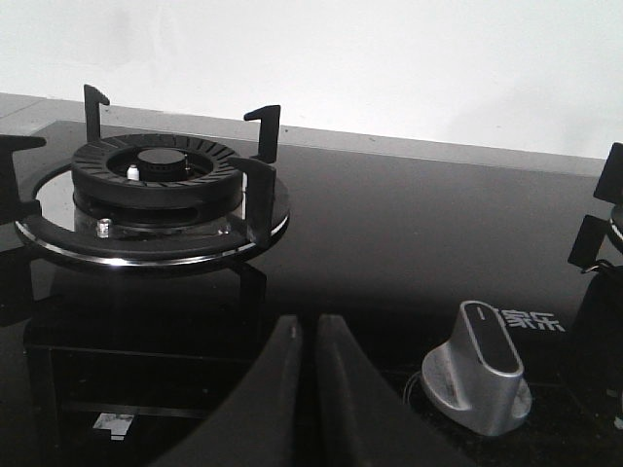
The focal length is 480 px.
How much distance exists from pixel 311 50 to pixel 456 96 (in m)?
0.182

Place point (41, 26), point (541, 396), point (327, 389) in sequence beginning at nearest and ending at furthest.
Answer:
1. point (327, 389)
2. point (541, 396)
3. point (41, 26)

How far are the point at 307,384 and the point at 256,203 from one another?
106 millimetres

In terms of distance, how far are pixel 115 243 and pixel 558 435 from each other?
0.231m

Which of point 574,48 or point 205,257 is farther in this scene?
point 574,48

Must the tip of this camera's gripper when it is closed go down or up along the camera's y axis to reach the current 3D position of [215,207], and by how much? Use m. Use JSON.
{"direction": "up", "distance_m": 0.037}

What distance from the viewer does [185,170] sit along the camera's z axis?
32.5 centimetres

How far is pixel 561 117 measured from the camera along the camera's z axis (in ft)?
1.937

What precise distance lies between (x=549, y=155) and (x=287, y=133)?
0.325m

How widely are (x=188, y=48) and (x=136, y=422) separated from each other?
0.453 meters

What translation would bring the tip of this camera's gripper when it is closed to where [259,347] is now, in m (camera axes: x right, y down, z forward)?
(-0.023, 0.028, 0.101)

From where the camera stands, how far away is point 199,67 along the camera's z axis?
54.8cm

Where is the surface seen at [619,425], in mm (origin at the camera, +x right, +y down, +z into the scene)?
(126, 87, 197)

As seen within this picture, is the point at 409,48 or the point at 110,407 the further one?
the point at 409,48

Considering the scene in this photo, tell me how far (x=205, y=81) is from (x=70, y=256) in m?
0.339

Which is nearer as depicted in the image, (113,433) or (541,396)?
(113,433)

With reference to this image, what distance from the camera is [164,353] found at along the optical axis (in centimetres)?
20.9

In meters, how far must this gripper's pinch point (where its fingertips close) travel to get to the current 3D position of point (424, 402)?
0.102

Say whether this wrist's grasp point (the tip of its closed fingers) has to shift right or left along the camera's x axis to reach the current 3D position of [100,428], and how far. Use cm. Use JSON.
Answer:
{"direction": "left", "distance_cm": 7.4}

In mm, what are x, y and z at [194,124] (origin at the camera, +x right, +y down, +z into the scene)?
(-132, -101, 540)

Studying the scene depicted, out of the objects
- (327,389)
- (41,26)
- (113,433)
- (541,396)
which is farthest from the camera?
(41,26)

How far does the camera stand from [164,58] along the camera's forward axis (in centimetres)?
54.3

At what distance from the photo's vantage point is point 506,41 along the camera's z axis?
0.551 m

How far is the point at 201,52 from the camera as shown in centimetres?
54.1

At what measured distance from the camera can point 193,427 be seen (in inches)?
6.92

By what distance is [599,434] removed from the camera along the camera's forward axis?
0.631 feet

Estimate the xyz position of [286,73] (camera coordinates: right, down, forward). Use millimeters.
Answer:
(-29, -162, 554)
